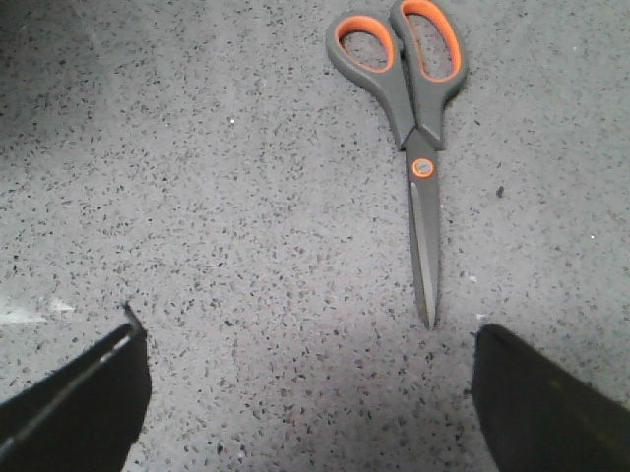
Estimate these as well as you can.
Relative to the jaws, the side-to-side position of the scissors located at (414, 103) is 54 millimeters right.
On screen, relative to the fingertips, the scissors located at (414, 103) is higher.
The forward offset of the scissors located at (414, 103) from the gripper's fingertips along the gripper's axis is 170 millimeters.
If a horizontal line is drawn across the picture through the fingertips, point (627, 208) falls above it.
